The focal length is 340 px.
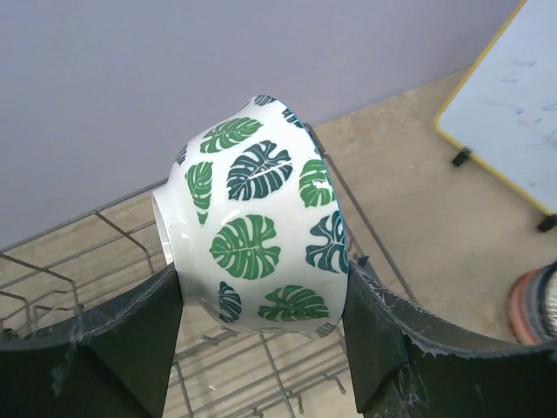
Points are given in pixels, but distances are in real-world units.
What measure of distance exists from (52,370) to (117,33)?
384 millimetres

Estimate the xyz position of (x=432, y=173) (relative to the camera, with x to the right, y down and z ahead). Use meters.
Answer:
(0.236, -0.060, 0.529)

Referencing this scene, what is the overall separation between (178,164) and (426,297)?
41.2 centimetres

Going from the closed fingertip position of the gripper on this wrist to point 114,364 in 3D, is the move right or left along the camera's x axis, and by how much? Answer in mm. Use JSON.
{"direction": "left", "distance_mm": 31}

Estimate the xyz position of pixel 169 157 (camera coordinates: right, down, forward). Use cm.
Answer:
(-17.7, -8.5, 52.5)

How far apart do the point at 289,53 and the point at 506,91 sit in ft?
0.994

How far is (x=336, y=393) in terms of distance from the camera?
41.3cm

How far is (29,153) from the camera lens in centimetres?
42.4

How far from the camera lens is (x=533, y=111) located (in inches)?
17.48

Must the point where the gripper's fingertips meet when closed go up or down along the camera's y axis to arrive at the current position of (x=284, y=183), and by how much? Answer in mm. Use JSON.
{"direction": "up", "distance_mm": 35}

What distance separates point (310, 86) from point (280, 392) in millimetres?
428

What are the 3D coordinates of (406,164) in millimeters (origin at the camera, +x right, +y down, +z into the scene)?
(199, -77, 542)

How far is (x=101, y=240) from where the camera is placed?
53.9 cm

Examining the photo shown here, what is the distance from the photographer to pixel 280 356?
1.436 feet

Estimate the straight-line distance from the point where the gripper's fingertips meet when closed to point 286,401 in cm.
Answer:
33.3

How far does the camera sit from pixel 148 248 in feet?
1.721

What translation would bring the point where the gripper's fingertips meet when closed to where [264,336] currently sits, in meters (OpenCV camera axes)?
(-0.017, 0.140, 0.300)

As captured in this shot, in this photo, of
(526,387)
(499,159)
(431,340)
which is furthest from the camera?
(499,159)

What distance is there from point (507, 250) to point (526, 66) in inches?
9.67

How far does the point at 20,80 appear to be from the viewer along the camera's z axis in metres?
0.349

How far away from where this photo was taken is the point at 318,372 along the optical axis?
0.425m

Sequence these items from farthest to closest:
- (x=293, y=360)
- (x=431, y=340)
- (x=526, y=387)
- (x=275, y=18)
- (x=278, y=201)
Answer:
(x=293, y=360) > (x=275, y=18) > (x=278, y=201) > (x=431, y=340) > (x=526, y=387)

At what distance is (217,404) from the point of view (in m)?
0.421

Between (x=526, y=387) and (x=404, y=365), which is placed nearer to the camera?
(x=526, y=387)

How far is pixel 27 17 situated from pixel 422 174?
0.520 m

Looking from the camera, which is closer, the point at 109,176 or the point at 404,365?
the point at 404,365

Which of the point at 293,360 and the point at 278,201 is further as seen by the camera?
the point at 293,360
